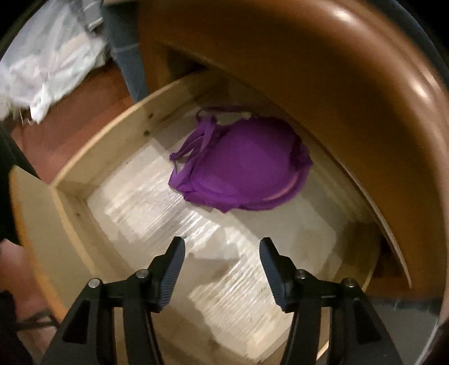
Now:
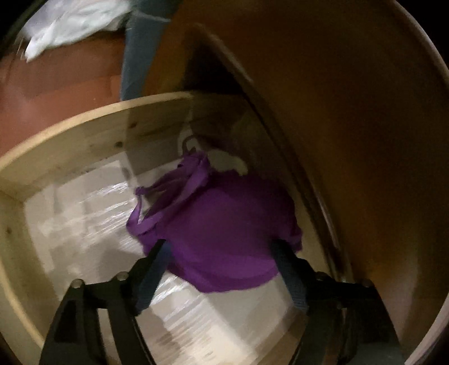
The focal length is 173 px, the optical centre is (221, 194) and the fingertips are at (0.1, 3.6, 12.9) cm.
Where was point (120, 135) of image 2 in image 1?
[144, 125]
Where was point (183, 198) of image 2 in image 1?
[202, 149]
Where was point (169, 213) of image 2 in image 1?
[196, 163]
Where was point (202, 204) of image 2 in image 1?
[220, 149]
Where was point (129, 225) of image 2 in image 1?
[170, 182]
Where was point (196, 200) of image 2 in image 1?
[215, 148]
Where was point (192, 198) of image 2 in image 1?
[212, 148]
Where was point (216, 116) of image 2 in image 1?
[214, 89]
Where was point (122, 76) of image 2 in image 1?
[129, 90]
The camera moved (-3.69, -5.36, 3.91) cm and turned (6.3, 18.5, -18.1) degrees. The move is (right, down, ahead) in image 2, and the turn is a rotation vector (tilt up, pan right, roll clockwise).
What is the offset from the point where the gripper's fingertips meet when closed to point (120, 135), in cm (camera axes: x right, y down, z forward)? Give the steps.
Match in image 1: (144, 125)
Lens distortion: too large to triangulate
Depth ≈ 14.5 cm
Right of the camera ≈ -10.2 cm
Down from the camera ≈ -5.9 cm
From the fingertips = (right, down, depth) − fingertips = (-10.2, -5.9, 14.5) − (0.1, 3.6, 12.9) = (-10.3, -9.5, 1.6) cm
Between the fingers? no
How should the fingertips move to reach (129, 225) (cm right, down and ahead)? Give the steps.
Match in image 1: (170, 182)
Lens distortion: too large to triangulate
Depth ≈ 14.7 cm
Right of the camera ≈ -8.9 cm
Down from the camera ≈ 3.0 cm
From the fingertips = (right, down, depth) − fingertips = (-8.9, 3.0, 14.7) − (0.1, 3.6, 12.9) = (-9.0, -0.6, 1.8) cm
Between the fingers? no
